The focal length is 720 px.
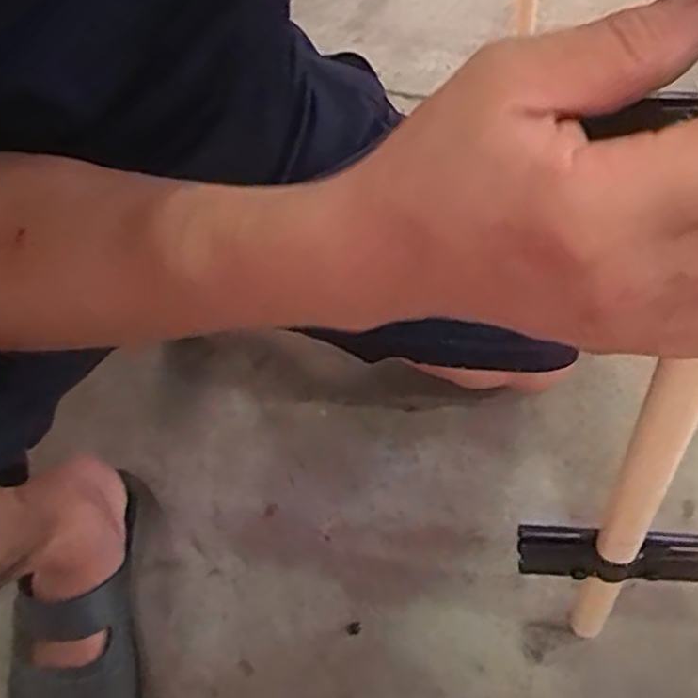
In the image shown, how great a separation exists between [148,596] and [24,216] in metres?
0.466

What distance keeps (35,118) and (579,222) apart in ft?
0.868

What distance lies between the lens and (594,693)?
0.588 metres

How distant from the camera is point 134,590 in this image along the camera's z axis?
668mm

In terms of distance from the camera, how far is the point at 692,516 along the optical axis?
656 millimetres

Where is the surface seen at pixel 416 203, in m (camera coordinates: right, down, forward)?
(0.019, -0.041, 0.201)

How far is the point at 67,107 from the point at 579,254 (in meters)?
0.266

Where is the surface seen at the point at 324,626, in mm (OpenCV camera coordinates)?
(-21, 245, 640)

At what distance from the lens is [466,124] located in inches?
7.50

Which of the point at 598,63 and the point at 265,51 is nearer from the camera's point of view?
the point at 598,63

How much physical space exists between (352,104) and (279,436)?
339 mm

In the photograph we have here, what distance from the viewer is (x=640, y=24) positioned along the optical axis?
0.187 meters

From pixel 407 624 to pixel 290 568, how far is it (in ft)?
0.390

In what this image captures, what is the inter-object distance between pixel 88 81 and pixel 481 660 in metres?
0.534

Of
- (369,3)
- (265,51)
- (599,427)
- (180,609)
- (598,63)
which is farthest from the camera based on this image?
(369,3)

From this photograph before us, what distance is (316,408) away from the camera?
76.2 centimetres

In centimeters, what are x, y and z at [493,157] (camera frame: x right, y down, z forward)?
(3.8, -4.9, 18.4)

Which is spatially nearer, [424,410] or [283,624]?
[283,624]

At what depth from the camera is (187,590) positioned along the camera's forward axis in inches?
26.52

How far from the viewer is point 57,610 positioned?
62.4 cm

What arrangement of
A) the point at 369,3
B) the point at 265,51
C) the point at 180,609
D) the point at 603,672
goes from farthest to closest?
the point at 369,3 > the point at 180,609 > the point at 603,672 > the point at 265,51

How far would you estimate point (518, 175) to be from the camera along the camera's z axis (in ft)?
0.590

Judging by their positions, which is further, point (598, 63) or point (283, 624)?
point (283, 624)
